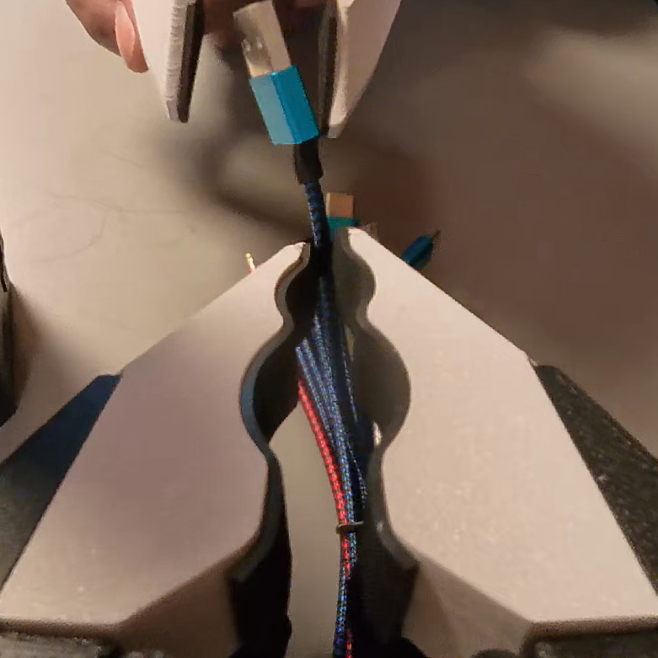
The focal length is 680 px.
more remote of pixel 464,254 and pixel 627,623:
Pixel 464,254.
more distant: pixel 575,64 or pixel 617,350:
Pixel 575,64.
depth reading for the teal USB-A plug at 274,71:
141mm.
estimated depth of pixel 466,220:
248mm.
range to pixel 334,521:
178mm.
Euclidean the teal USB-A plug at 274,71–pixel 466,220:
124mm.
